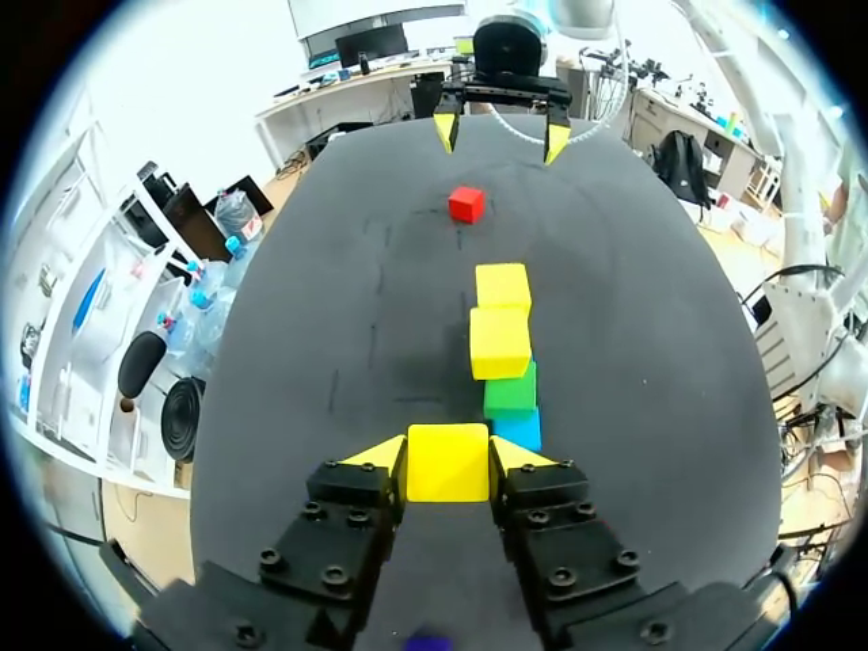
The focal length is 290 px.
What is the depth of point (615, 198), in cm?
33.3
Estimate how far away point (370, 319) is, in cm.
26.6
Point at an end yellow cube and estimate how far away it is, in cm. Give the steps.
Position in the image: (502, 284)
Endpoints: (476, 288), (529, 288)
Span in the image = 529 − 476 = 53 px
Real span ≈ 3.0 cm
Distance from the camera = focal length × real span ÷ span in the image = 290 × 3.0 ÷ 53 = 16.4 cm
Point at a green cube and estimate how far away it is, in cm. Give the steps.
Position in the image: (510, 399)
Endpoints: (484, 390), (536, 390)
Span in the image = 536 − 484 = 52 px
Real span ≈ 3.0 cm
Distance from the camera = focal length × real span ÷ span in the image = 290 × 3.0 ÷ 52 = 16.7 cm
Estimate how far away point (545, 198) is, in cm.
33.6
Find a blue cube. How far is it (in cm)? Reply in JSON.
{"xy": [522, 433], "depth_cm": 17.2}
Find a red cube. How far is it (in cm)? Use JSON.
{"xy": [468, 200], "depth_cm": 29.8}
